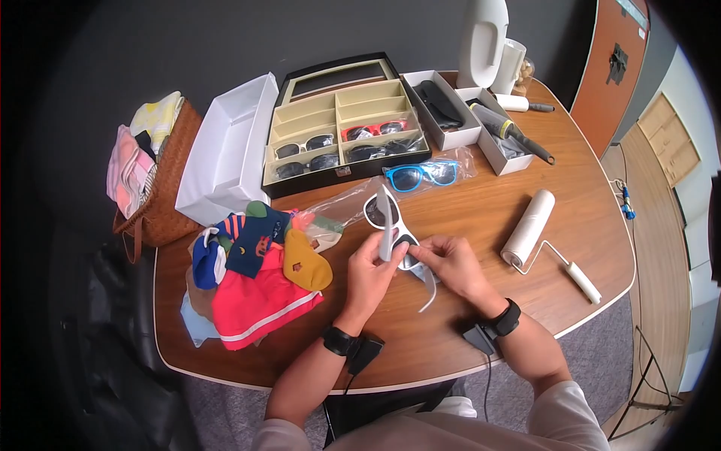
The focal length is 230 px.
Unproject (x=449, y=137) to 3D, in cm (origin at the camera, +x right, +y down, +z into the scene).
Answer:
(15.0, -18.1, 41.5)

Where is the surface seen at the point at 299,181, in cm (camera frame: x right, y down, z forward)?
(-21.7, -13.9, 64.8)

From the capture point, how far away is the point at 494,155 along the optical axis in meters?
0.41

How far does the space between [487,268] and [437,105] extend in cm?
38.0

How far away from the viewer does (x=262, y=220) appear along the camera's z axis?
0.35 m

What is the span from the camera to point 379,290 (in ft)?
1.05

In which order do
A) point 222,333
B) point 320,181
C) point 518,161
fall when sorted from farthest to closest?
point 320,181 > point 518,161 > point 222,333

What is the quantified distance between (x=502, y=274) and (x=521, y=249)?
0.211 ft

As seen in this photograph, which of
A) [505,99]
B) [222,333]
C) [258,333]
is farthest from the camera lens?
[505,99]

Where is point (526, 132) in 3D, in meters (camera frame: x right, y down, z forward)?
(0.411, -0.259, 0.484)

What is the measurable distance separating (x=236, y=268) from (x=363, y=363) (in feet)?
0.82

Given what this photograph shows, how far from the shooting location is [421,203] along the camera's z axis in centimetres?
42.4

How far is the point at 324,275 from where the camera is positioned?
0.39 meters

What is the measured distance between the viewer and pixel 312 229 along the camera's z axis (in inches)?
15.40

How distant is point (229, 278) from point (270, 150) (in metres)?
0.30

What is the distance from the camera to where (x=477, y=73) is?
0.43 metres

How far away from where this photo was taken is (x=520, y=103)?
1.500 ft

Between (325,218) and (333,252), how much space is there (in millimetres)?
62

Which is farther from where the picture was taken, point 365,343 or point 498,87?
point 498,87

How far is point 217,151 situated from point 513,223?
76.7 centimetres

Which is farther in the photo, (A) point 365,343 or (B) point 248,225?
(B) point 248,225

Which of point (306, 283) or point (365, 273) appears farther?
point (306, 283)

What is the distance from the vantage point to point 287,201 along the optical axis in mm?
452
